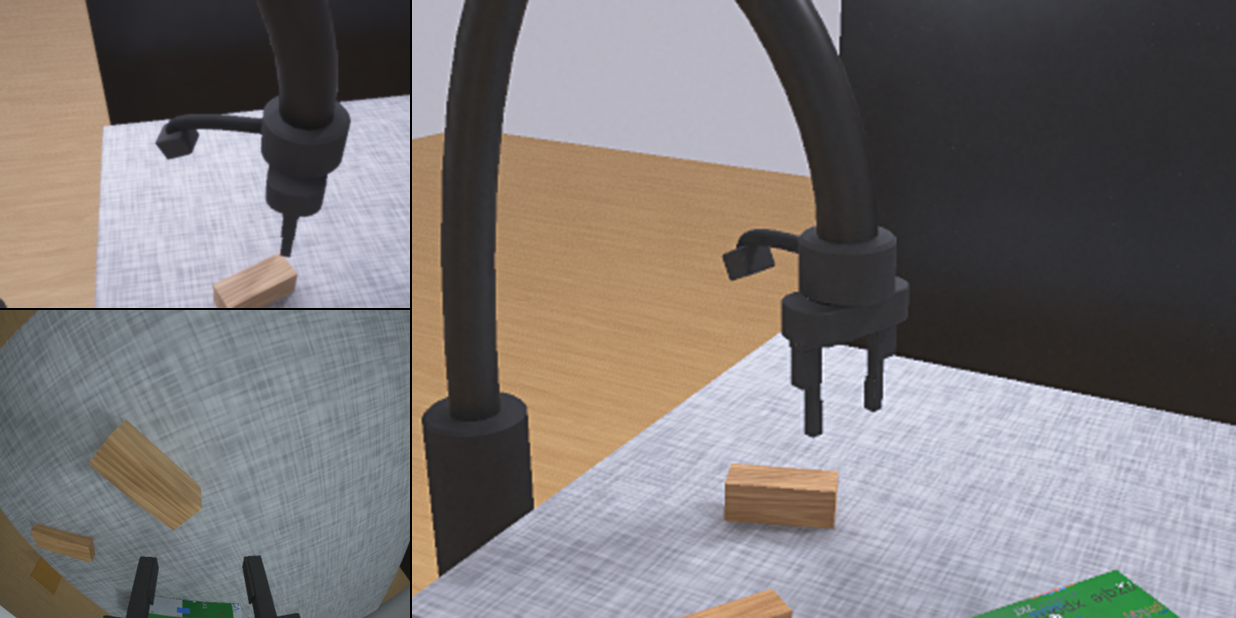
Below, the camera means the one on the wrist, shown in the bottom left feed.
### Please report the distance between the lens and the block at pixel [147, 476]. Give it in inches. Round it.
~6 in

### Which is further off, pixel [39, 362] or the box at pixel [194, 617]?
the box at pixel [194, 617]

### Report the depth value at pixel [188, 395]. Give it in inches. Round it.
~6 in

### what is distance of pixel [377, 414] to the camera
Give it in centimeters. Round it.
~17 cm

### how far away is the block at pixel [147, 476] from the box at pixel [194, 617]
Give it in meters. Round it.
~0.23 m

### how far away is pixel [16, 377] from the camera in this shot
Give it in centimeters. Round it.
~14 cm

